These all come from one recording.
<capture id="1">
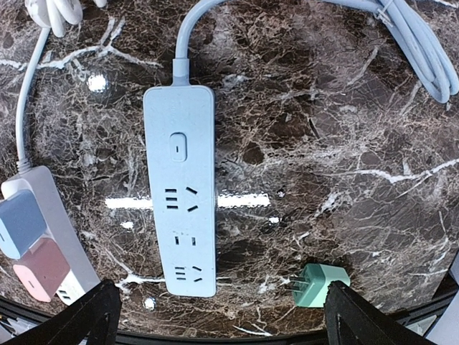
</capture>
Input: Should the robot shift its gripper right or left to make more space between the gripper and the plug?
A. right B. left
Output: B
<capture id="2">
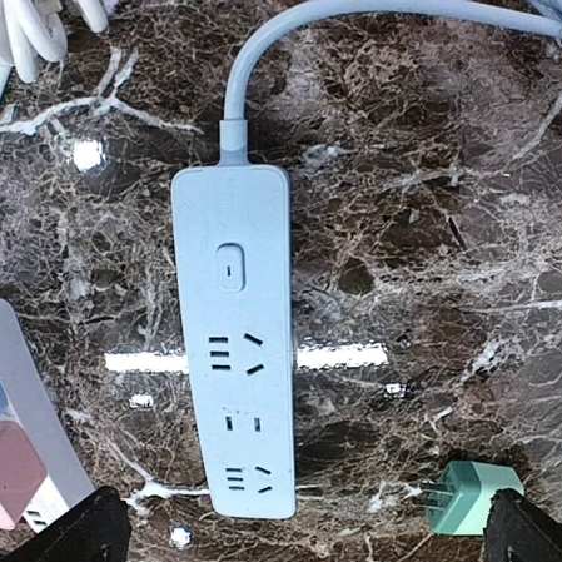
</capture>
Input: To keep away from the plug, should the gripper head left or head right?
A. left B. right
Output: A
